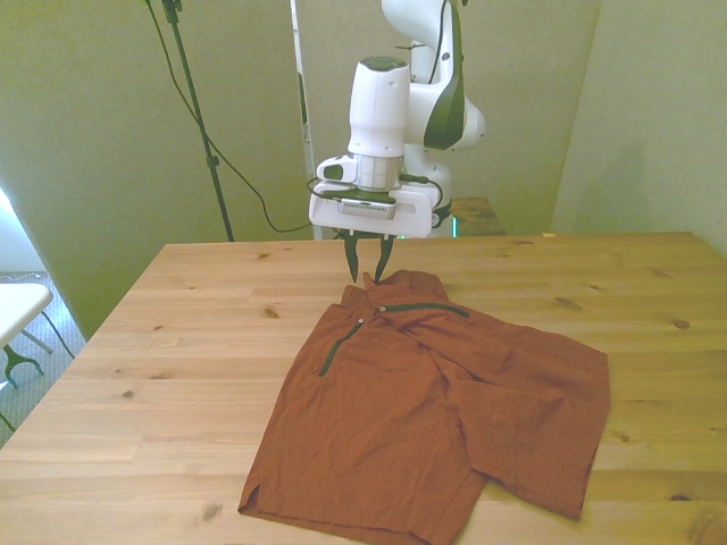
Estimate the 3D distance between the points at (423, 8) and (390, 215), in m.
0.351
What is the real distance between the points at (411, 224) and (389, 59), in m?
0.243
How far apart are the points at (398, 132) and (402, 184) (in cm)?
8.4
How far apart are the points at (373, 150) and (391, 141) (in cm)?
3.0
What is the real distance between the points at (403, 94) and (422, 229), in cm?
20.4
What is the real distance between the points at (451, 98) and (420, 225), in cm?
19.9
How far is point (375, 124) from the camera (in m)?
0.630
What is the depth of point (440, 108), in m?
0.683
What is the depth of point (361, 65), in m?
0.623
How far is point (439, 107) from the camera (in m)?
0.684
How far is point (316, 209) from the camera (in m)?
0.728
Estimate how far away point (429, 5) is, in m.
0.733
